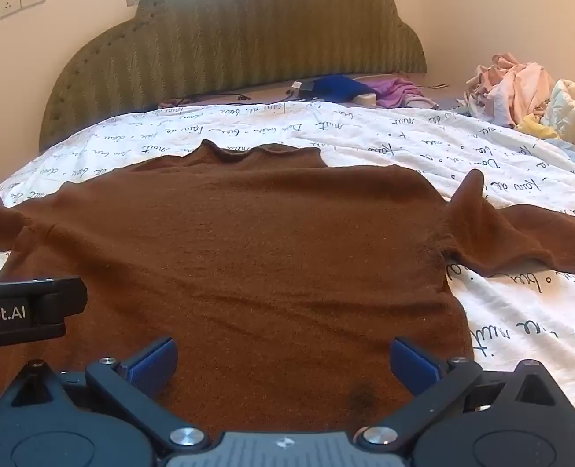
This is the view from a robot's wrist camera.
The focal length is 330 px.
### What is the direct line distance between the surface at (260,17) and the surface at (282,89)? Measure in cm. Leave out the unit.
33.1

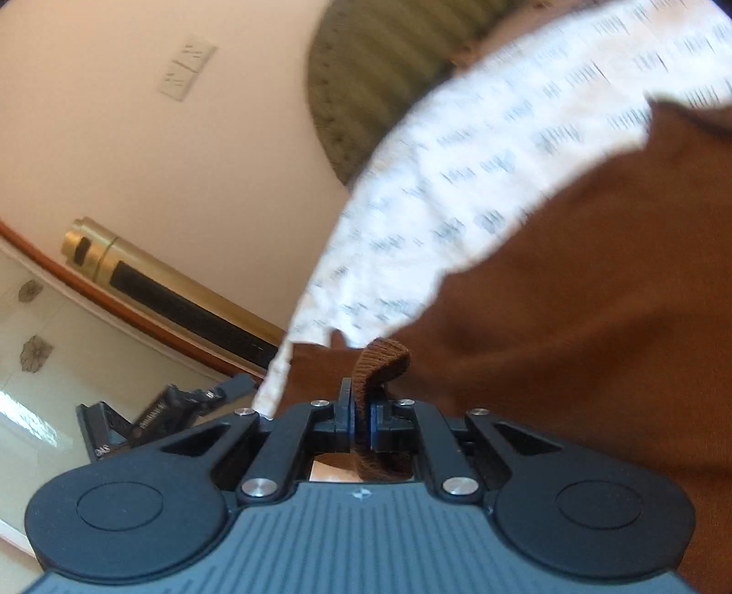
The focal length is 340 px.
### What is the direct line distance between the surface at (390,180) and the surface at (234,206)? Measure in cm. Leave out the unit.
58.0

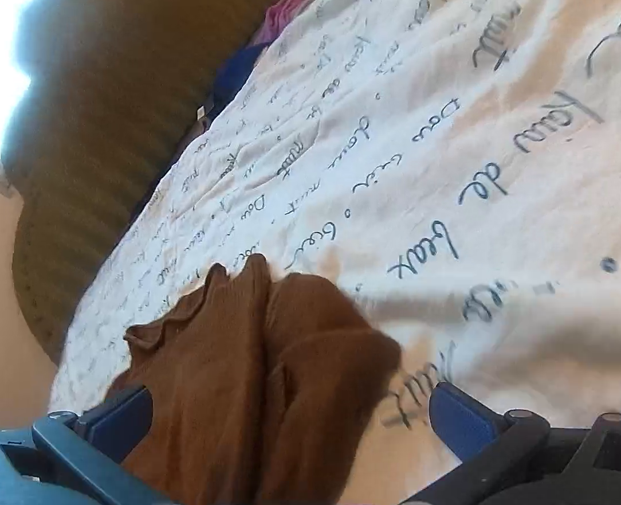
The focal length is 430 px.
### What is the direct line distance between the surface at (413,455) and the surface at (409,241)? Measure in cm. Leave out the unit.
9.4

